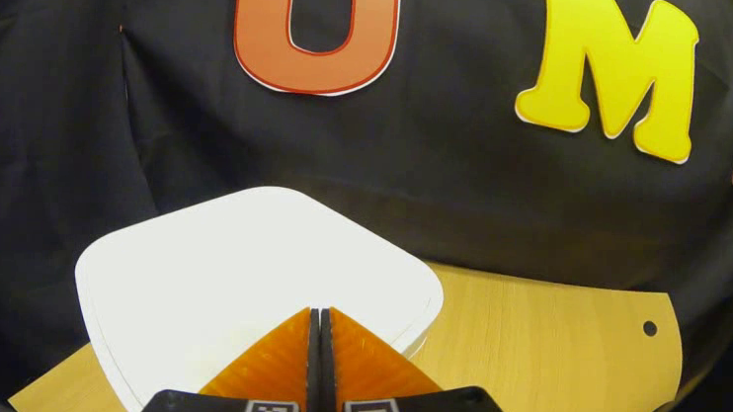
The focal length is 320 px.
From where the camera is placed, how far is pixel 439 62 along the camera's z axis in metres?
0.356

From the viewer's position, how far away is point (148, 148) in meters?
0.544

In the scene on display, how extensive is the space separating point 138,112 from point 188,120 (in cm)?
15.3

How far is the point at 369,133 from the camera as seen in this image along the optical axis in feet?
1.410

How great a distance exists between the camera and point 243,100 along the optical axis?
1.454 ft

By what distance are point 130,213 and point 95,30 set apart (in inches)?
19.69

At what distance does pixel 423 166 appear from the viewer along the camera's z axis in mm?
436

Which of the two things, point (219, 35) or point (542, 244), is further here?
point (542, 244)

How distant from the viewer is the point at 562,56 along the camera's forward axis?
0.301 metres

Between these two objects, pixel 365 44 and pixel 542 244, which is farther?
pixel 542 244

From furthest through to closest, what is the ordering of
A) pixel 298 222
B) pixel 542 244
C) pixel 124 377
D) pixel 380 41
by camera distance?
pixel 542 244
pixel 380 41
pixel 298 222
pixel 124 377

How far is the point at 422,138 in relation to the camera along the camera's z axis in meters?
0.415

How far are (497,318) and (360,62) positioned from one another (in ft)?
1.625

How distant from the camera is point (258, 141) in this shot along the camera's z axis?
476 millimetres

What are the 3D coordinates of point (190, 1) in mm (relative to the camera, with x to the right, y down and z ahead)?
(-295, -404, 374)

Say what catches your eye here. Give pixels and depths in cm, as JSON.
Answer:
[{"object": "wooden table", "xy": [545, 357], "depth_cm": 39.1}, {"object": "white garbage bin", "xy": [248, 288], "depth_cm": 20.1}]

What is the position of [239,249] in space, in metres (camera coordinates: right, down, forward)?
(-0.095, 0.039, 0.223)

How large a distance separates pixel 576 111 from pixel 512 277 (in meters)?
0.363
